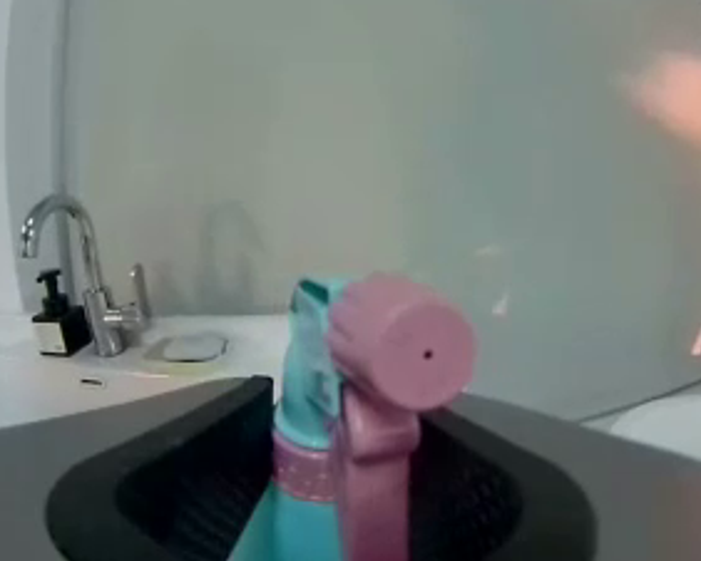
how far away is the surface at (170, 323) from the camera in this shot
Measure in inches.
~23.1 inches

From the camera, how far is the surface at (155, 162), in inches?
~26.3 inches

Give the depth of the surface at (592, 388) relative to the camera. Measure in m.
~0.754 metres

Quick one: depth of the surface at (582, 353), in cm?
~73.4 centimetres

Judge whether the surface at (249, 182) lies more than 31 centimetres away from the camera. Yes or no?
yes

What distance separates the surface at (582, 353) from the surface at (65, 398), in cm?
~94.5 centimetres

